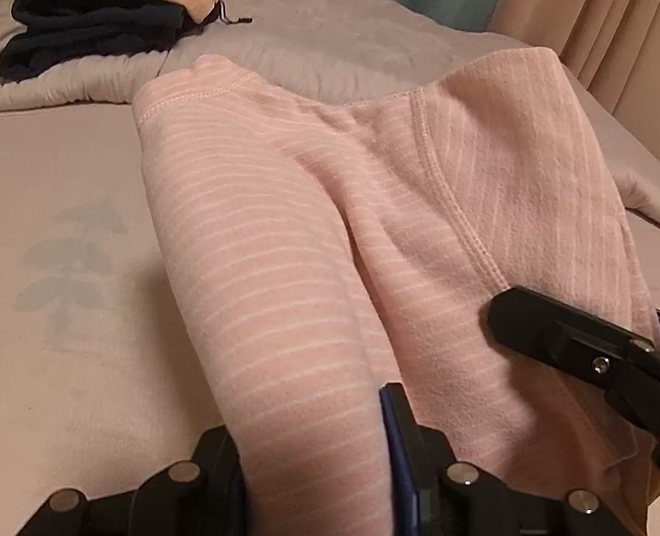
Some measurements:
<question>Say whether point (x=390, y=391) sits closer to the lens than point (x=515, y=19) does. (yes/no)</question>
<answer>Yes</answer>
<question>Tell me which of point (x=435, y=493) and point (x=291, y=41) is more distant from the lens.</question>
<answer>Point (x=291, y=41)</answer>
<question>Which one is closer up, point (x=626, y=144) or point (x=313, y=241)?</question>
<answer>Point (x=313, y=241)</answer>
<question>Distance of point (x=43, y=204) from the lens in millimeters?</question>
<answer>301 mm</answer>
